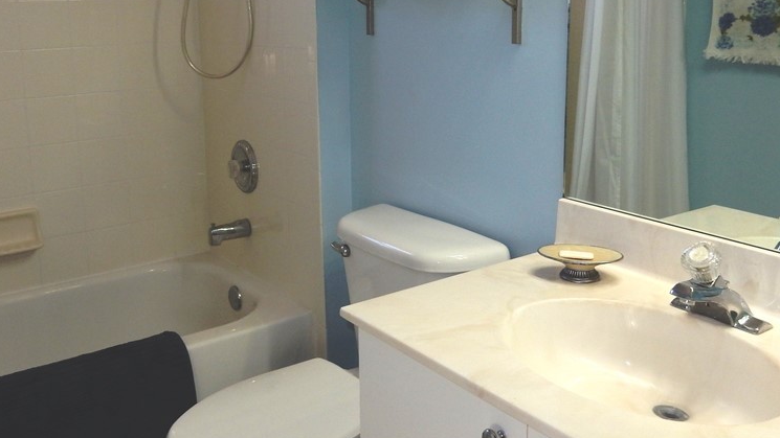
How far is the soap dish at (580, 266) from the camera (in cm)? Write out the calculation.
Opposite edges: (537, 252), (621, 260)
Actual size ≈ 15.9 cm
Size in the image = √((621 − 537)² + (260 − 252)²) = 84 px
Focal length ≈ 770 px
Depth = focal length × actual size ÷ size in the image = 770 × 15.9 ÷ 84 = 145.8 cm
